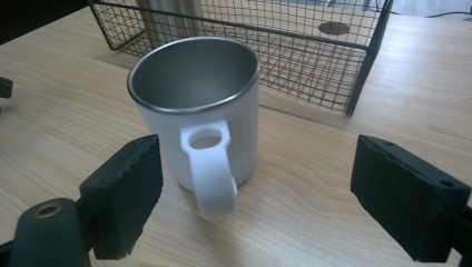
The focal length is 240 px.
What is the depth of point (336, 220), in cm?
18.5
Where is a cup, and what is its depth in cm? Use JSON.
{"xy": [194, 79], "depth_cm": 20.5}
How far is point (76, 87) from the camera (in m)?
0.34
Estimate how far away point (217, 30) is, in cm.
41.8
